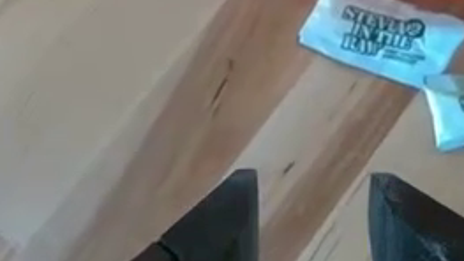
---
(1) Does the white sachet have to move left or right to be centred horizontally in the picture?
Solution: Left
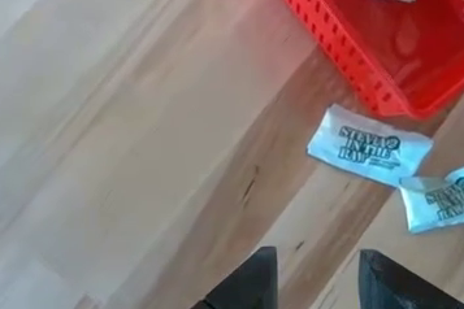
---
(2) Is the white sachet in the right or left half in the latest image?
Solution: Right
